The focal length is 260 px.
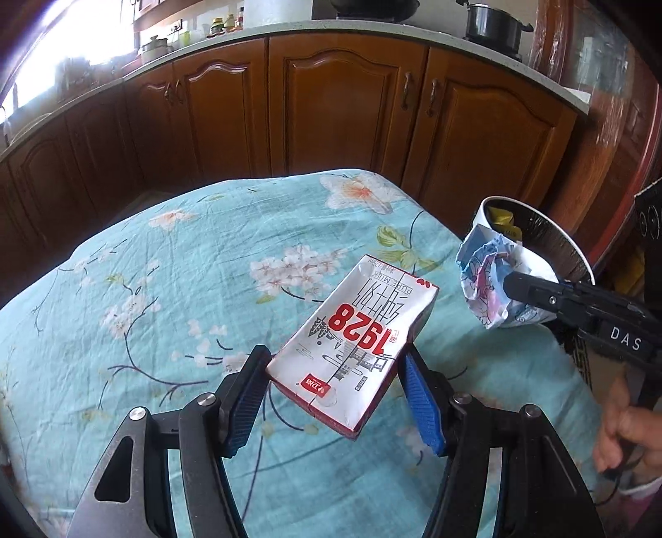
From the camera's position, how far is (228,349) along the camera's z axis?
0.516 ft

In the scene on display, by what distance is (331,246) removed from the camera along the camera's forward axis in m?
0.225

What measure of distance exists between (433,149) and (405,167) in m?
0.098

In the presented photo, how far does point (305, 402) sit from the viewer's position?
0.083 meters

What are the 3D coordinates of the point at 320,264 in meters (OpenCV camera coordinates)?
(-0.013, -0.014, 0.210)

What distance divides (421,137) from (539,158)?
0.341 m

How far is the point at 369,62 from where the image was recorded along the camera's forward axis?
46.2cm

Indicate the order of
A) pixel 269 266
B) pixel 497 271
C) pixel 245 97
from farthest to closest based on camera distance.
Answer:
pixel 245 97 > pixel 269 266 > pixel 497 271

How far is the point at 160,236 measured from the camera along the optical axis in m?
0.229

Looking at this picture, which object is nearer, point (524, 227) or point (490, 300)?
point (490, 300)

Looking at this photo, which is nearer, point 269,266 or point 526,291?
point 526,291

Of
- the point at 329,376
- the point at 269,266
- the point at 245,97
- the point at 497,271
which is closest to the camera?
the point at 329,376

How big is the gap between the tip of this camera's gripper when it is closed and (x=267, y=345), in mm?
54

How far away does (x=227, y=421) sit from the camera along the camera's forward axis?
63 millimetres

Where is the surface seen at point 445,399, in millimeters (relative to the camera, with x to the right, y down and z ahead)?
(35, 37, 71)

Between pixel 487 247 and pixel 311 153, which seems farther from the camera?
pixel 311 153

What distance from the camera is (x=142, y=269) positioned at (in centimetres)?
19.8

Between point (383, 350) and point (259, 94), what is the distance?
0.812 metres

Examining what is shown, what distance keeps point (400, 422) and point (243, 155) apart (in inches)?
35.63

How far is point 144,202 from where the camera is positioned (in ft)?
3.348

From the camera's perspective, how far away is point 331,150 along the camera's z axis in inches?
26.99

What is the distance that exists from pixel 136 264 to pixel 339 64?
638 mm

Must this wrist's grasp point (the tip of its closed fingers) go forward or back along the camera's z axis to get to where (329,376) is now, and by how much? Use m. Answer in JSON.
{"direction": "back", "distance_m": 0.041}

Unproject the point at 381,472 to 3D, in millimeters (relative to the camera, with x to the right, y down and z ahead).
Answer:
(25, 103, 112)

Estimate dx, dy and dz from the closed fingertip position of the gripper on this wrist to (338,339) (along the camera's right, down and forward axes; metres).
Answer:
(0.001, -0.012, -0.032)

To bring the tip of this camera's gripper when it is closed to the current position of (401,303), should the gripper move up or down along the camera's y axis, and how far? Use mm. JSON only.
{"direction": "up", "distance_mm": 25}

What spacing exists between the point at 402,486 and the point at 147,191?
155.4cm
